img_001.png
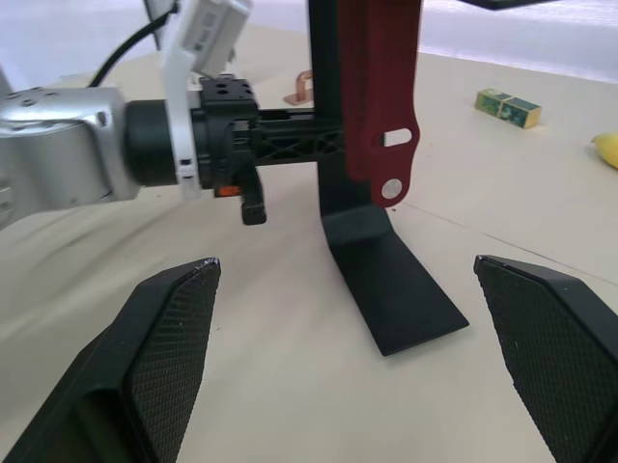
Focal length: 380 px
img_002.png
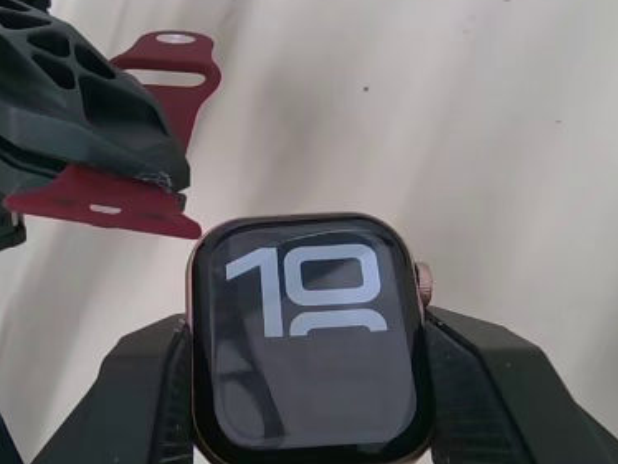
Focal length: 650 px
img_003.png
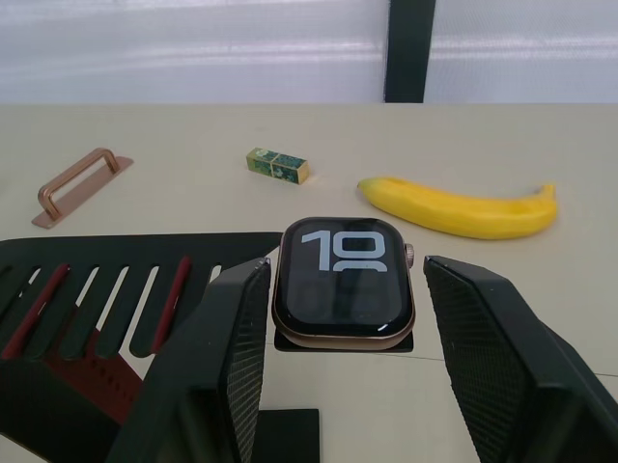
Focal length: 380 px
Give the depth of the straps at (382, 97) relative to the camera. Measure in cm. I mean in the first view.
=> 13.7 cm
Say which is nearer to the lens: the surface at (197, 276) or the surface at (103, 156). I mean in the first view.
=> the surface at (197, 276)
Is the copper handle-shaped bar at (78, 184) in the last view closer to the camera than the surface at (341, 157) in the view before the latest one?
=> no
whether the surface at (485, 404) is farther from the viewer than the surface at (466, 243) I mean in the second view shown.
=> no
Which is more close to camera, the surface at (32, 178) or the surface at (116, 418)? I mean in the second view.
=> the surface at (116, 418)
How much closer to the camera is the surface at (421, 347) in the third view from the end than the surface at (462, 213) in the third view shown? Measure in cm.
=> 11.5 cm
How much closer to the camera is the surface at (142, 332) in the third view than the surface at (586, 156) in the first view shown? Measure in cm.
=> 26.6 cm
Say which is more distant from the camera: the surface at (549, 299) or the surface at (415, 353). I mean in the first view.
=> the surface at (415, 353)
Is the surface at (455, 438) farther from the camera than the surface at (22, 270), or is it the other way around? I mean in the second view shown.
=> the surface at (22, 270)
